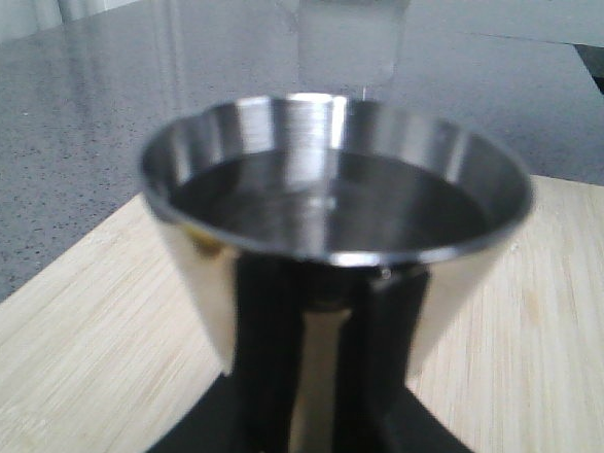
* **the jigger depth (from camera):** 11 cm
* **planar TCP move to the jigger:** right 1 cm and up 3 cm
